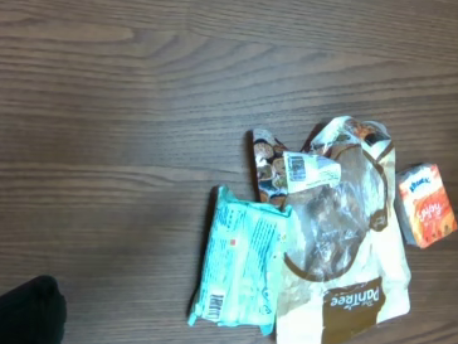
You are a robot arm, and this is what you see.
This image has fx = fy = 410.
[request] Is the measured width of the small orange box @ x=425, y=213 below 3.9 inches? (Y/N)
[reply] Y
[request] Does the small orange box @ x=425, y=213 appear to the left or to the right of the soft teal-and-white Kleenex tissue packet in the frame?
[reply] right
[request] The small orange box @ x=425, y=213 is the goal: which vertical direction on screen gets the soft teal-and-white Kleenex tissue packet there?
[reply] up
